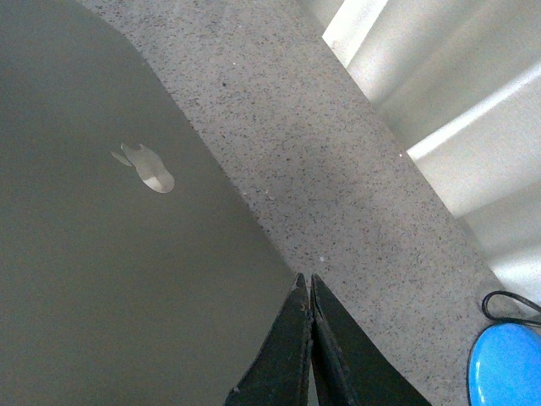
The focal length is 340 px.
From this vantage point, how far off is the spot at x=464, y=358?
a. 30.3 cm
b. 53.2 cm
a
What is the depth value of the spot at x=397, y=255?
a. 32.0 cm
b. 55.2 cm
a
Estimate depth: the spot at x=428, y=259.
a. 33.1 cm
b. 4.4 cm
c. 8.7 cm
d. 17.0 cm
a
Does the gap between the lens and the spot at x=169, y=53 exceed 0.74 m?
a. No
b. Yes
a
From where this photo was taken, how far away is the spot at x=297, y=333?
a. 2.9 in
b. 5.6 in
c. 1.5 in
a
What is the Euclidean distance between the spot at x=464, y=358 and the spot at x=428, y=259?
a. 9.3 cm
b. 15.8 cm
a
